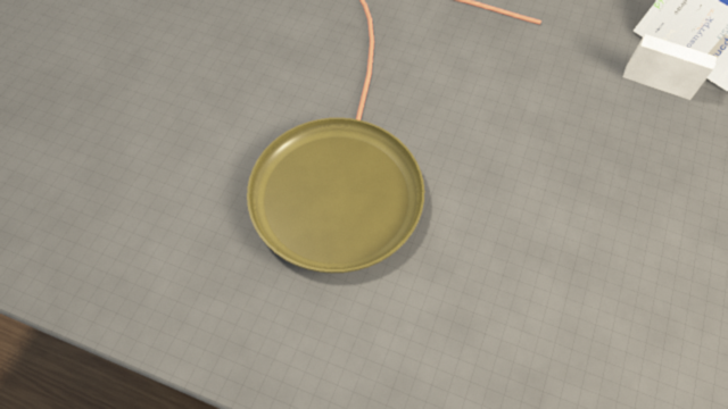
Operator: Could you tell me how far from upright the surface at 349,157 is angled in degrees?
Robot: 90 deg
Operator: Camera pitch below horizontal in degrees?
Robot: 62 deg
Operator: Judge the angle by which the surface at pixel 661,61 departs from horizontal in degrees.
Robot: 90 deg
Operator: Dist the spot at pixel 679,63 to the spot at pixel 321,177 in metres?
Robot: 0.434 metres
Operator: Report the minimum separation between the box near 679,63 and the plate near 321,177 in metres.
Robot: 0.297 metres
